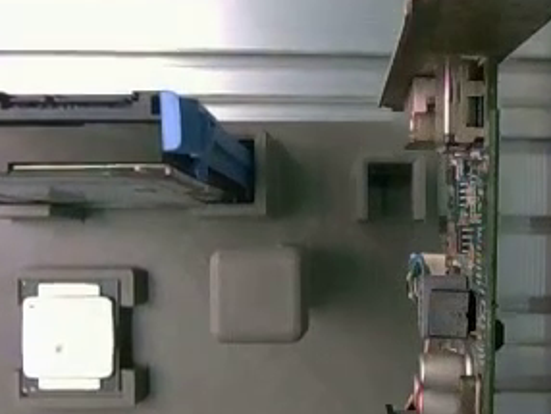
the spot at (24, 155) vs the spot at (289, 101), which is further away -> Farther: the spot at (289, 101)
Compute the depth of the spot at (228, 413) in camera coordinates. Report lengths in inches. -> It's roughly 14.6 in from the lens.
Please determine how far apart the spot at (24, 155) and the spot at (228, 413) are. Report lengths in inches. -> It's about 7.4 in.
